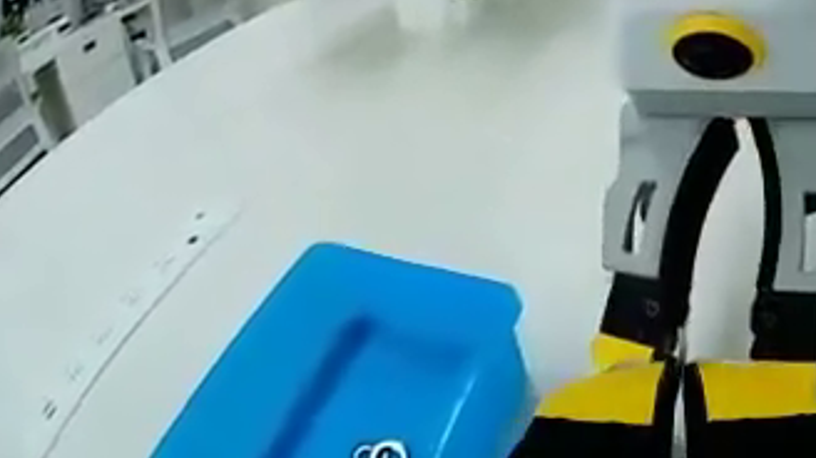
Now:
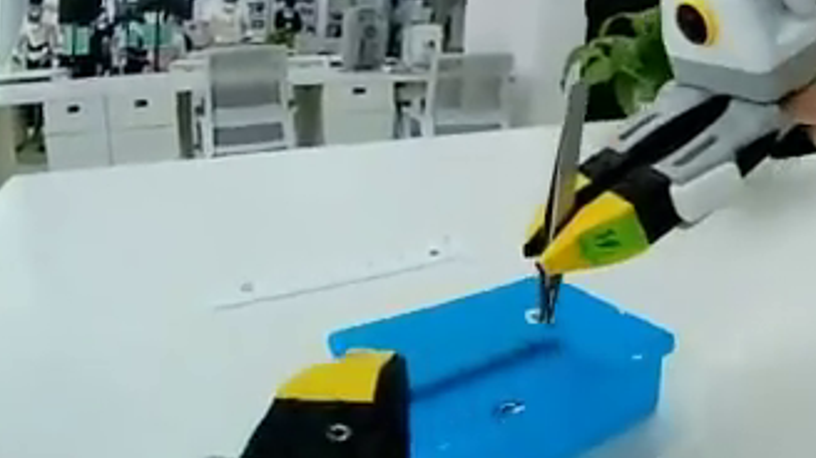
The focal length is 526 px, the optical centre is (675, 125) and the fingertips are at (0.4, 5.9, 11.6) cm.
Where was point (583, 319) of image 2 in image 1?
[388, 289]
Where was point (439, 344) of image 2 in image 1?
[262, 394]
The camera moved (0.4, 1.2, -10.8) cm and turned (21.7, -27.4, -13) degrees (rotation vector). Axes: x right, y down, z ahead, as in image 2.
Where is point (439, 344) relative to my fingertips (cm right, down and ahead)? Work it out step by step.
Same point in image 1: (262, 394)
Lens distortion: significant, but it mostly cancels in the depth
With the camera's turn undone = (262, 394) rotated by (-21.7, 27.4, 13) degrees = (460, 512)
Disparity in y = 512 - 344 = 168 px
Pixels from centre = 512 - 125 = 387 px
Depth = (focal length * move down - pixels from centre * move ahead) / disparity = (526 * 1.2 - 387 * (-10.8)) / 168 = (631.2 - (-4179.6)) / 168 = 4810.8 / 168 = 28.6 cm
Right of the camera ≈ -14.8 cm
Down from the camera ≈ 13.8 cm
From the fingertips = (right, down, depth) - fingertips = (-14.8, 13.8, 28.6) - (0.4, 5.9, 11.6) = (-15.2, 7.9, 17.0) cm
Between the fingers? no
